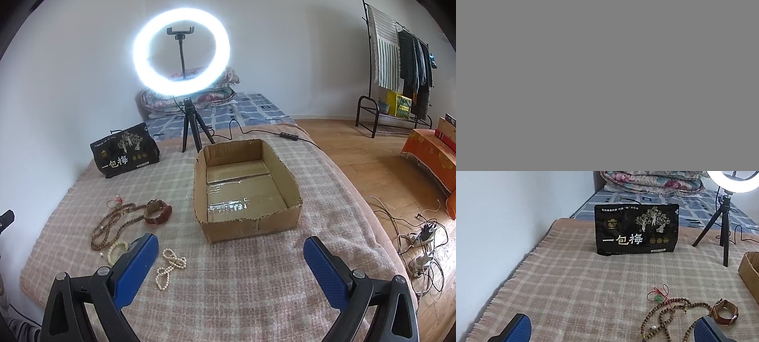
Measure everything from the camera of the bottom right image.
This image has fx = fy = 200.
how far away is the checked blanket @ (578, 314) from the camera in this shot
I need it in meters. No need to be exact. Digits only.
0.37

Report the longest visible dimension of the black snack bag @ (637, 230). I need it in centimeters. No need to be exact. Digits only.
23

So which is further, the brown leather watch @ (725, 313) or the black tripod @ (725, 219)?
black tripod

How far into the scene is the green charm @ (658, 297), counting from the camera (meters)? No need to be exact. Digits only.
0.41

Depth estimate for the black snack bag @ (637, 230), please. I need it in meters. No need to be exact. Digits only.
0.53

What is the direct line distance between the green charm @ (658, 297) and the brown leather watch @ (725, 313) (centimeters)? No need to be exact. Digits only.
15

